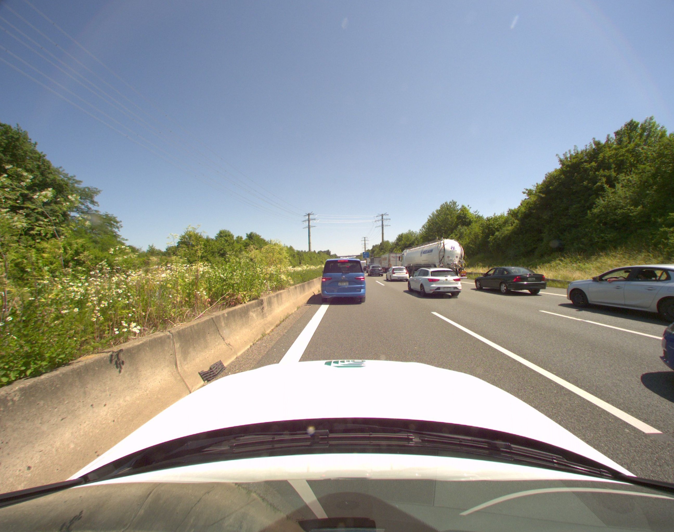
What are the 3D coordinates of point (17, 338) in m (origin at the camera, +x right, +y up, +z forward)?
(-2.45, -0.55, 1.91)

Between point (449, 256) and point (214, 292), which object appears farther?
point (449, 256)

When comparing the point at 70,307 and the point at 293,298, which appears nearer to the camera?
the point at 70,307

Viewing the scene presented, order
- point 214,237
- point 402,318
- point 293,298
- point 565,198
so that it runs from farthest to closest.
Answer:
point 214,237 → point 565,198 → point 293,298 → point 402,318

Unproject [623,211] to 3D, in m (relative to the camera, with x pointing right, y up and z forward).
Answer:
(22.33, 4.14, 20.01)

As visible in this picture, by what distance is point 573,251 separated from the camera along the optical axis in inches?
855

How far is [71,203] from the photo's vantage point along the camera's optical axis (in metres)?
2.61

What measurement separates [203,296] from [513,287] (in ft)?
44.1

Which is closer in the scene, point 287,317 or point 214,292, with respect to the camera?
point 214,292

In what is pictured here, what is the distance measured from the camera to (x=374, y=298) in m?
12.0

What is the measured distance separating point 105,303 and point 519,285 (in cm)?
1449

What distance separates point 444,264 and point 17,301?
22072 mm

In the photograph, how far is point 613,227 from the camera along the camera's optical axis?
20.4 meters

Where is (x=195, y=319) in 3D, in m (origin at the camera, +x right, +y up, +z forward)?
(-2.15, -0.81, 3.71)

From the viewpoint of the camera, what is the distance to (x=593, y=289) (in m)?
8.23

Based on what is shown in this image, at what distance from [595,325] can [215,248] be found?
165ft

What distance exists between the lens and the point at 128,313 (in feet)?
9.61

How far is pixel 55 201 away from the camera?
2.40m

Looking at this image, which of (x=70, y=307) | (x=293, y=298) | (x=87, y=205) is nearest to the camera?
(x=70, y=307)

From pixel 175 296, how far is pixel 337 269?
690 cm

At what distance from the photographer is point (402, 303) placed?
10.2m

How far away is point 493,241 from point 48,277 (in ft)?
129

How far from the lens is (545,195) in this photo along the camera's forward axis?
1005 inches
